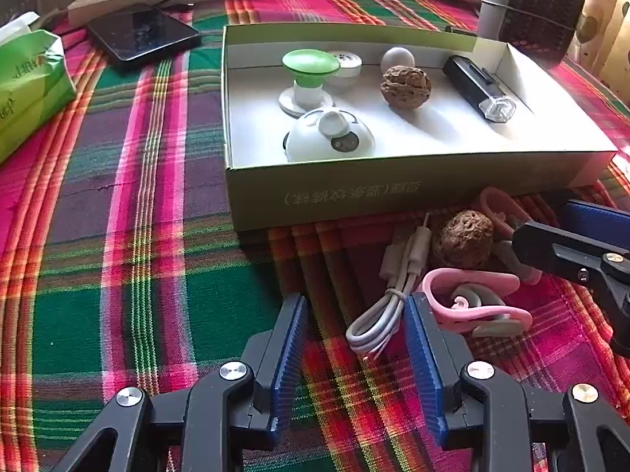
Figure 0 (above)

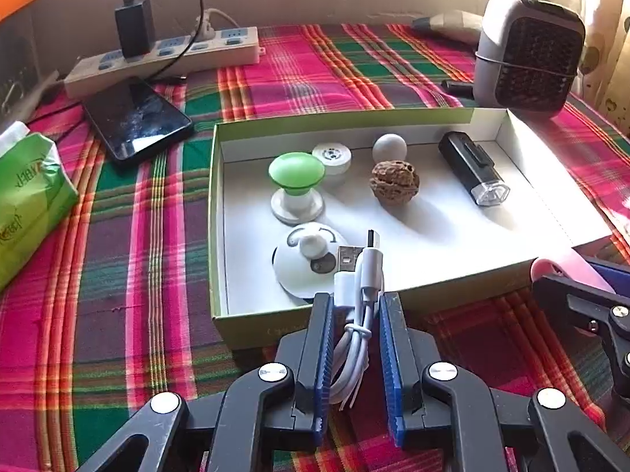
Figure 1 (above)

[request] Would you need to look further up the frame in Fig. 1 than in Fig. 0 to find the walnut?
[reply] No.
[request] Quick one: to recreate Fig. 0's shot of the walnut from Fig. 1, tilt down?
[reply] Yes.
